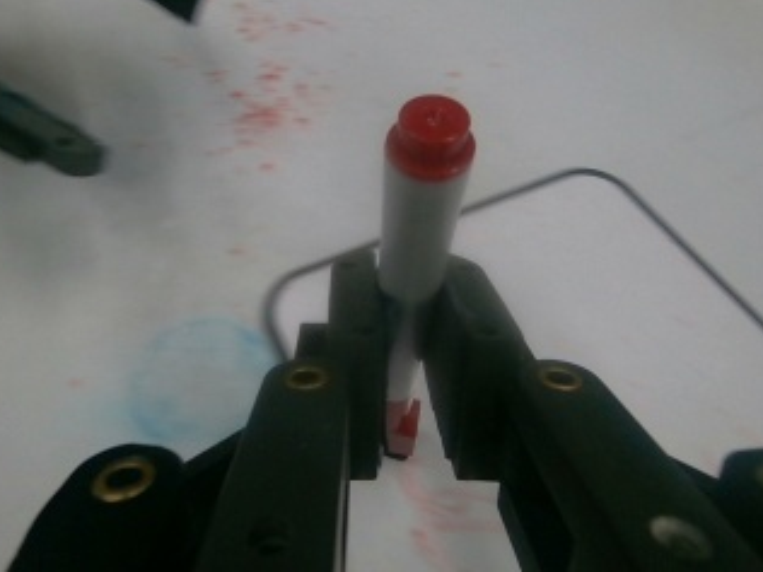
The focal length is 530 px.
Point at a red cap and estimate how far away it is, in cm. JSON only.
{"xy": [428, 143], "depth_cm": 6.7}
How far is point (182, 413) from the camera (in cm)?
16.4
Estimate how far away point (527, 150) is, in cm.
23.5
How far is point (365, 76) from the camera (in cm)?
25.9
